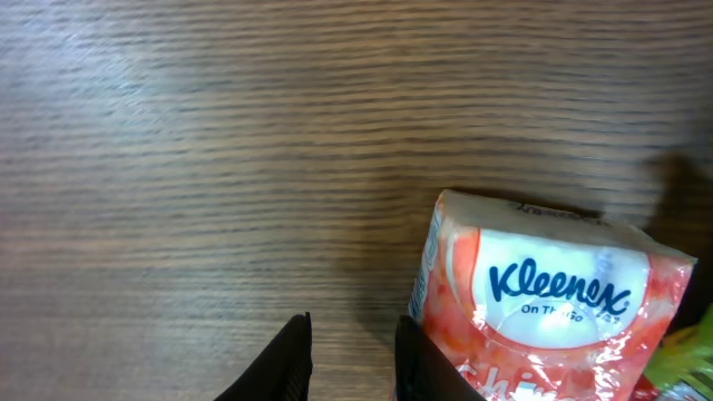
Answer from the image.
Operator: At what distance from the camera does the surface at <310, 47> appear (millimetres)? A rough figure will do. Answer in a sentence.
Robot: Relative to the camera, the surface at <310, 47> sits at a depth of 91 millimeters.
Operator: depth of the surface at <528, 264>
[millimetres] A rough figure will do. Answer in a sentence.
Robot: Relative to the camera, the surface at <528, 264> sits at a depth of 76 millimeters.
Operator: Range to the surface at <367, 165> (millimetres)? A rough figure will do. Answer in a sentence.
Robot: The distance between the camera and the surface at <367, 165> comes out to 100 millimeters.
